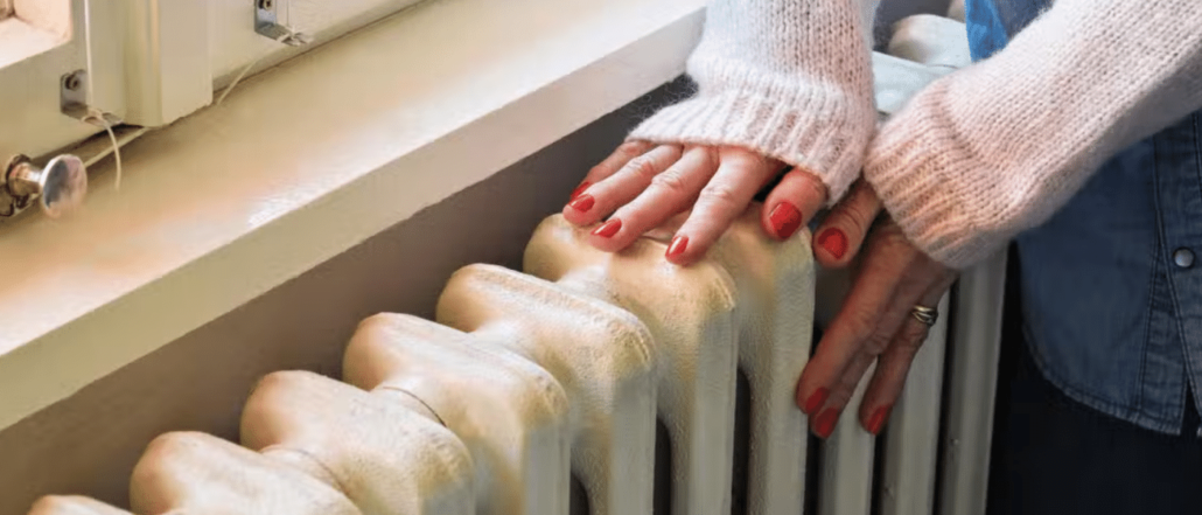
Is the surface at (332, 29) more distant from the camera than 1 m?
yes
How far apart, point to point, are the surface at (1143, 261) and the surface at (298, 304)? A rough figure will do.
0.5 m
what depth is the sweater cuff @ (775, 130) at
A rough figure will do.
1.4 m
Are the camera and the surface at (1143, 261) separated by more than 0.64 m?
yes
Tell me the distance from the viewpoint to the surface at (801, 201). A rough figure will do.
1.4 m
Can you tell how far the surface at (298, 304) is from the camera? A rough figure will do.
1.4 m
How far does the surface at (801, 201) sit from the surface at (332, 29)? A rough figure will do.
0.3 m
